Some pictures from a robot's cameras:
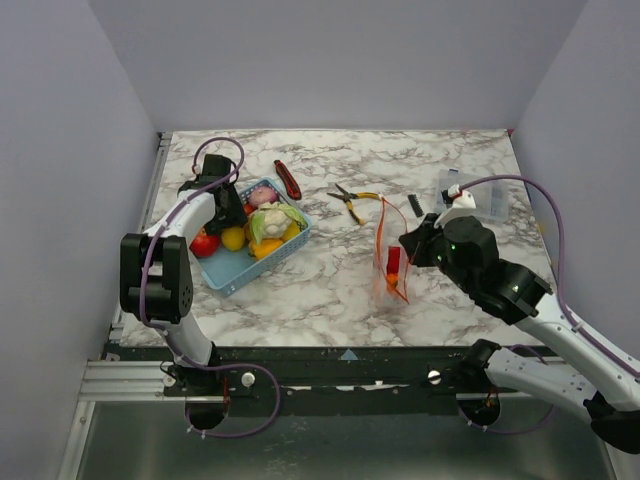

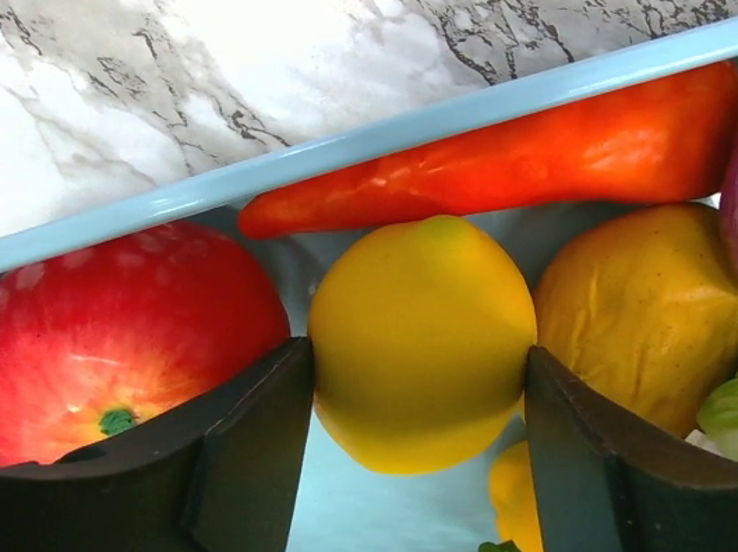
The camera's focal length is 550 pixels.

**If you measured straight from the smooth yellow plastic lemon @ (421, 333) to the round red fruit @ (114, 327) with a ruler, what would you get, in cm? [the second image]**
Somewhere around 6.6 cm.

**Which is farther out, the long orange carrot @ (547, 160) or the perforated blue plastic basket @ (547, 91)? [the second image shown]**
It's the long orange carrot.

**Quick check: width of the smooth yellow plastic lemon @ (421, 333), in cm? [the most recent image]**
Roughly 5.6 cm.

